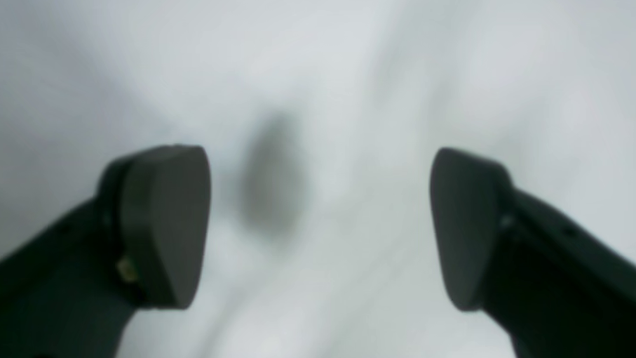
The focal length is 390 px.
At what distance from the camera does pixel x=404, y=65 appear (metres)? 0.25 m.
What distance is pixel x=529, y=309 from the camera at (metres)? 0.07 m.
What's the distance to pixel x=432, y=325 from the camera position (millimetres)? 218 mm.
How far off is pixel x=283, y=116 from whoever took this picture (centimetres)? 24 cm.
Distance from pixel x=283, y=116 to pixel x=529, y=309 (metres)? 0.19 m.
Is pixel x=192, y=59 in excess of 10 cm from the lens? Yes.
